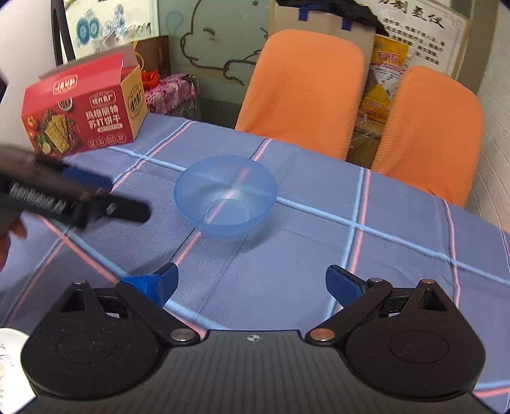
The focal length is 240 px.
The actual distance between the red box at pixel <89, 104> and the blue bowl at pixel <225, 196> is close to 278 millimetres.
Width-wise, the blue bowl comes in at 99 millimetres.
